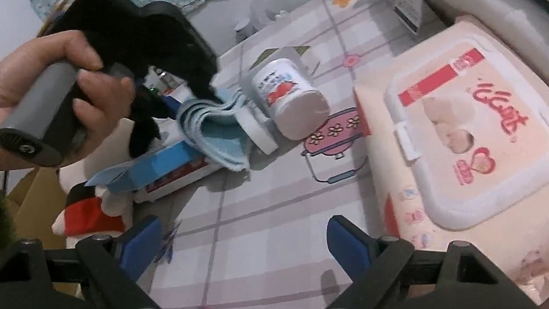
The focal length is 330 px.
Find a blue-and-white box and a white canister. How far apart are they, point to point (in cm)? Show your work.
Blue-and-white box: at (168, 170), depth ~ 30.2 cm
White canister: at (291, 95), depth ~ 25.5 cm
Offset in the image plane ~ 12.5 cm
Depth offset = 30.2 - 25.5 = 4.7 cm
Distance = sqrt(offset in the image plane**2 + depth offset**2) = sqrt(12.5**2 + 4.7**2) = 13.4 cm
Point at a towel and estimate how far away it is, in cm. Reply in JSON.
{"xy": [214, 127], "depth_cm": 29.2}
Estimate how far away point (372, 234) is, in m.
0.185
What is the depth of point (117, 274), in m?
0.077
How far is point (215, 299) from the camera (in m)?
0.226
